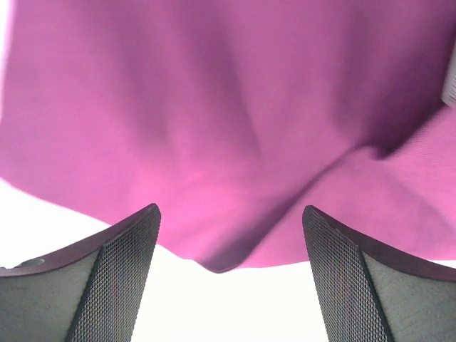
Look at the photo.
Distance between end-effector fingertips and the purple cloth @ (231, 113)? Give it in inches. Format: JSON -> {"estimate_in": 2.3}
